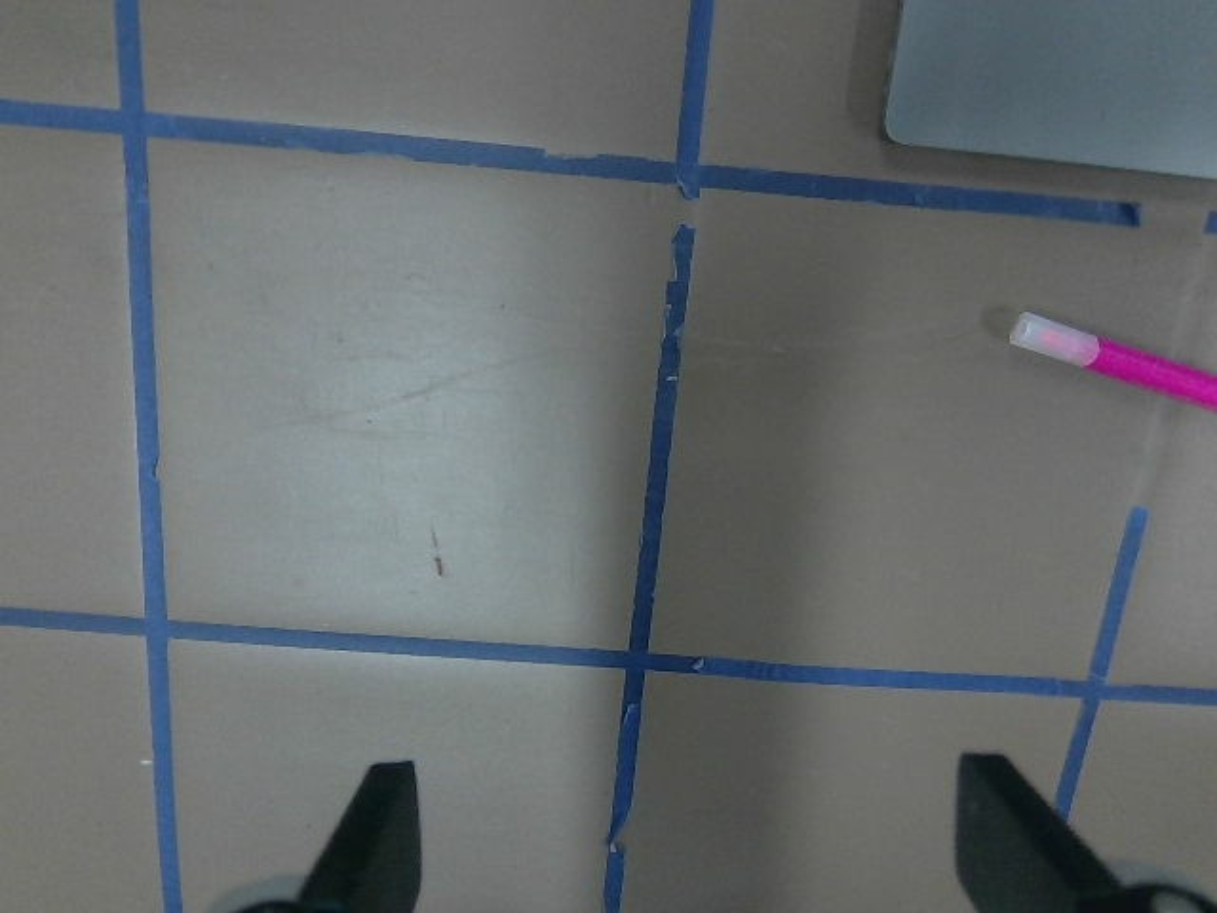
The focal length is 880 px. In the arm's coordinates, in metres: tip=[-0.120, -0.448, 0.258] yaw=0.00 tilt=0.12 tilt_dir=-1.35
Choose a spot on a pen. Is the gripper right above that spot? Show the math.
Pen: at (1111, 354)
Going straight down, the gripper lands at: (626, 449)
Gap right in the picture ≈ 0.225 m
Gap up in the picture ≈ 0.041 m
Picture right, in the arm's axes = (cos(yaw), sin(yaw)) = (cos(0.00), sin(0.00)) = (1.000, 0.000)
Picture up, in the arm's axes = (-sin(yaw), cos(yaw)) = (0.000, 1.000)
Move = gap right × picture right + gap up × picture up = 0.225 × (1.000, 0.000) + 0.041 × (0.000, 1.000) = (0.225, 0.041) m
New position = tip + move = (-0.120, -0.448) + (0.225, 0.041) = (0.105, -0.407) m
Length of the move = √(0.225² + 0.041²) = 0.229 m
Lined up (within 0.02 m)? 0.229 ≥ 0.02, so no
